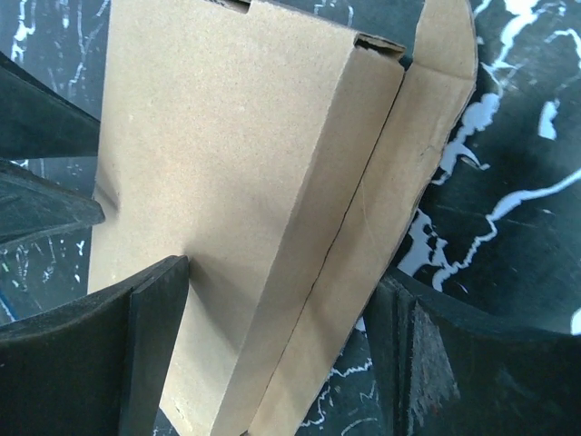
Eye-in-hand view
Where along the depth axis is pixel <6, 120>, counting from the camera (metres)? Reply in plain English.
The camera sees pixel <6, 120> at a depth of 0.199m.

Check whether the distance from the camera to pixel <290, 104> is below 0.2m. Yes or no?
yes

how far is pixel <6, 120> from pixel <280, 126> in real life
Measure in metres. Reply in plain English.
The distance separating pixel <280, 126> and pixel <6, 120> is roughly 0.183m.

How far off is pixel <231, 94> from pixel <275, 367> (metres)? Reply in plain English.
Pixel <275, 367> and pixel <231, 94> are 0.121m apart.

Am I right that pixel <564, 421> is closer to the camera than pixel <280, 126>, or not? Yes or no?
yes

